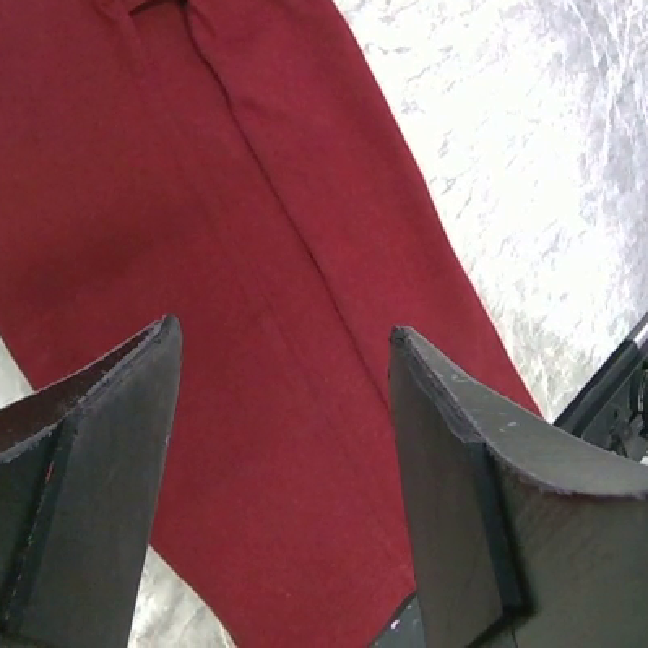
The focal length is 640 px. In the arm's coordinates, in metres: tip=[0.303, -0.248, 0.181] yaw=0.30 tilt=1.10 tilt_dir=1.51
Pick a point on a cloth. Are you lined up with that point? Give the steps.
Cloth: pixel (99, 70)
Going straight down, the gripper lands at: (90, 333)
Gap right in the picture ≈ -0.004 m
Gap up in the picture ≈ 0.117 m
Picture right, in the arm's axes = (cos(yaw), sin(yaw)) = (cos(0.30), sin(0.30)) = (0.955, 0.296)
Picture up, in the arm's axes = (-sin(yaw), cos(yaw)) = (-0.296, 0.955)
Move = gap right × picture right + gap up × picture up = -0.004 × (0.955, 0.296) + 0.117 × (-0.296, 0.955) = (-0.038, 0.111) m
Target = tip + move = (0.303, -0.248) + (-0.038, 0.111) = (0.265, -0.137) m
Length of the move = √((-0.038)² + 0.111²) = 0.117 m
Lined up (within 0.02 m)? 0.117 ≥ 0.02, so no
